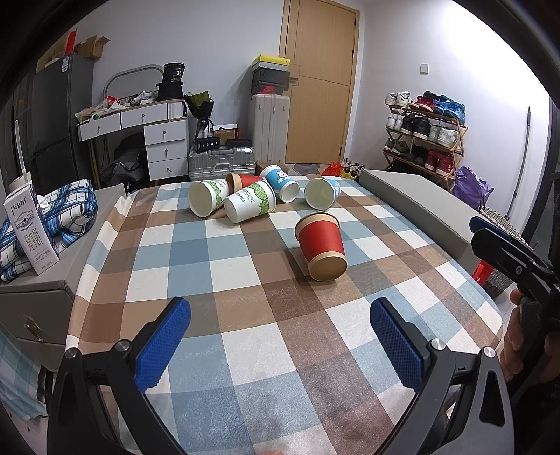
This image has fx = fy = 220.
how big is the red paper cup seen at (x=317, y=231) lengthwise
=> approx. 99 mm
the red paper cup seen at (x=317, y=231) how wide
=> approx. 56 mm
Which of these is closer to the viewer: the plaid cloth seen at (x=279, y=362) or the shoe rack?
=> the plaid cloth
